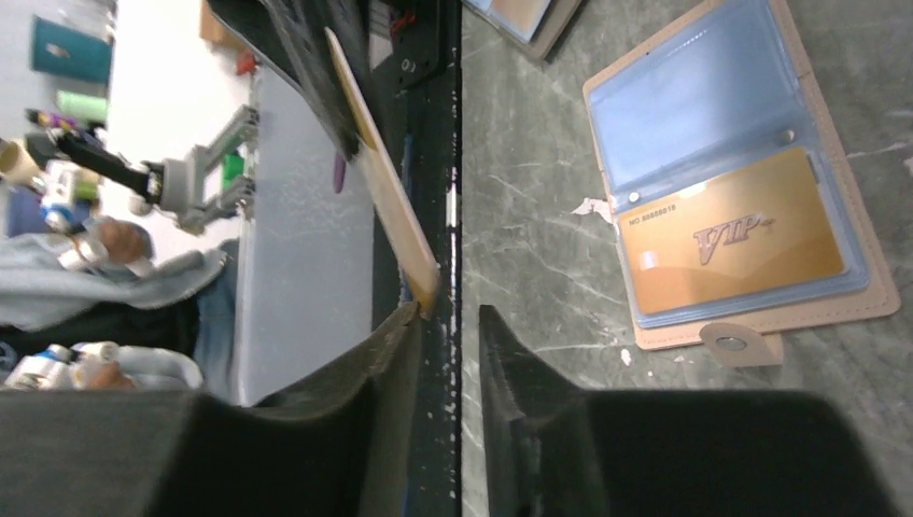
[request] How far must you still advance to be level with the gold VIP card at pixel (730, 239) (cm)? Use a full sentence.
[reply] Moving straight along its axis, the tool tip reaches the level of the gold VIP card at pixel (730, 239) after 6.1 cm.
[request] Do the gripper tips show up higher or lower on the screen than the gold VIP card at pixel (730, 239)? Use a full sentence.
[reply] In the picture, the gripper tips appear lower than the gold VIP card at pixel (730, 239).
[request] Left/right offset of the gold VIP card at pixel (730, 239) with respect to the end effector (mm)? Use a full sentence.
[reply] The lateral shift required before the jaws line up with the gold VIP card at pixel (730, 239) is 126 mm right.
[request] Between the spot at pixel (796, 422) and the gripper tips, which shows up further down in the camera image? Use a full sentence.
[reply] The spot at pixel (796, 422) is further down in the camera image.
